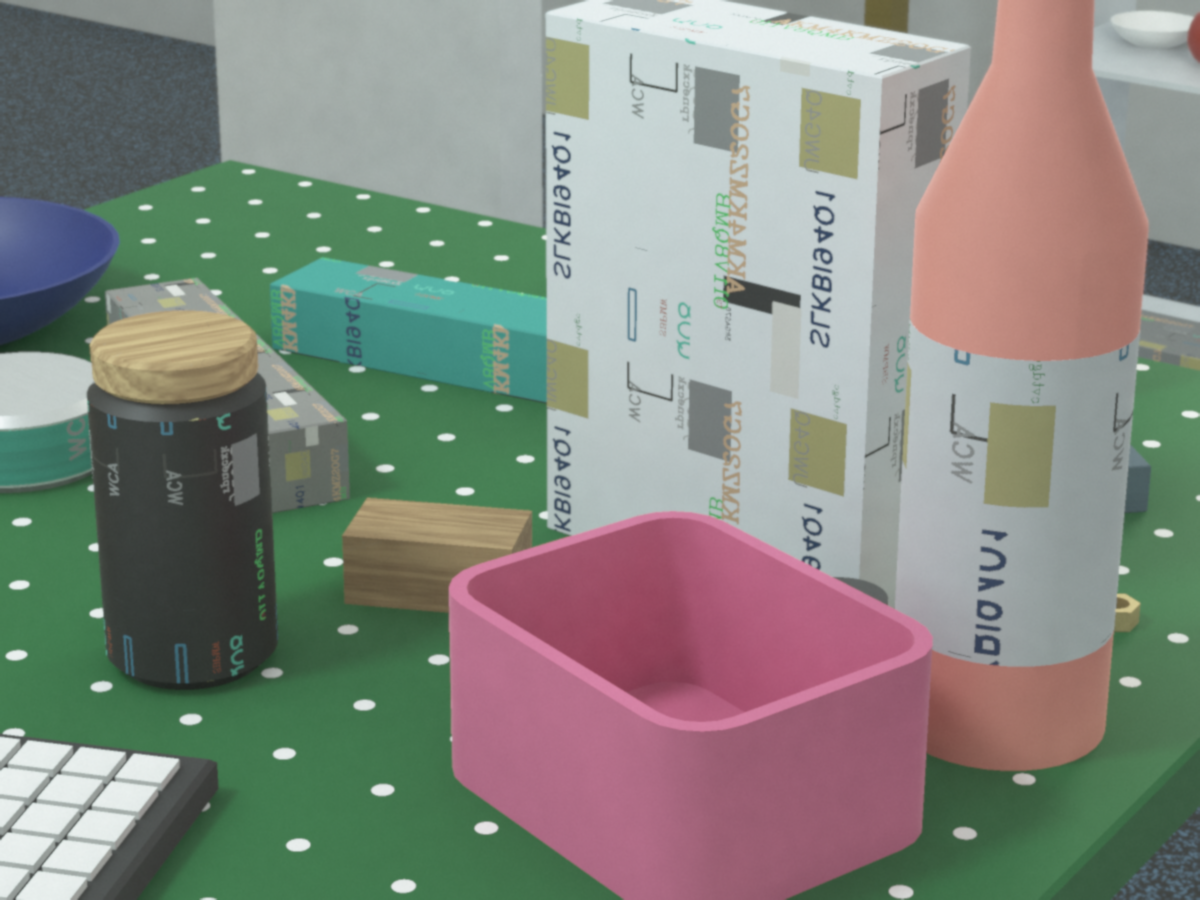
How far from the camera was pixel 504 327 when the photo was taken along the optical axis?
1.22m

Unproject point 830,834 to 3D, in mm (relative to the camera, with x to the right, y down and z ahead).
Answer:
(73, 121, 838)

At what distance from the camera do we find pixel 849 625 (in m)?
0.88

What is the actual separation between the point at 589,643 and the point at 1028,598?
0.514 feet

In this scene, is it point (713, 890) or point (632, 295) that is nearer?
point (713, 890)

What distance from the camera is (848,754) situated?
0.83 metres

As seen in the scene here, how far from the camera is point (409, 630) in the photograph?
1008 millimetres

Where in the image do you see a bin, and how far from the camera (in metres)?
(696, 659), 0.957 metres

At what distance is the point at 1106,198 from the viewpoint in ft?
2.77

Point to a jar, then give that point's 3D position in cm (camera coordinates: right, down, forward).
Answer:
[182,498], at (-14.6, 1.7, 92.7)

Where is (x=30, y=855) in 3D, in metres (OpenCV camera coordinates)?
(-0.177, 0.126, 0.824)

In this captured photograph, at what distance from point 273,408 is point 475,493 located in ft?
0.30

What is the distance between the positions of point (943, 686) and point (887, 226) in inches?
6.59

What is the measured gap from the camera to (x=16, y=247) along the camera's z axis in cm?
136.9

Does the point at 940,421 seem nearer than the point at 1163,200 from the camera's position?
Yes

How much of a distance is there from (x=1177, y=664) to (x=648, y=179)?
268 millimetres

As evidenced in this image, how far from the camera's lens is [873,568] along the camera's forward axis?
100.5 cm

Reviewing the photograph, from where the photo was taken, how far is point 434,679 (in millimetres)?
971

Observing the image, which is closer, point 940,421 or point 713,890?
point 713,890
